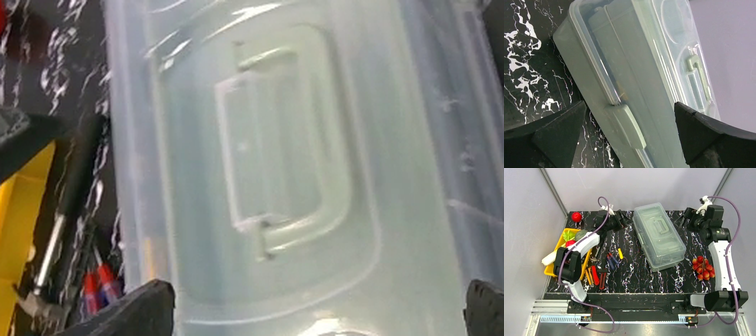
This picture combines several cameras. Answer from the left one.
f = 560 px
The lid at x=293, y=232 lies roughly 12.4 cm from the fingertips.
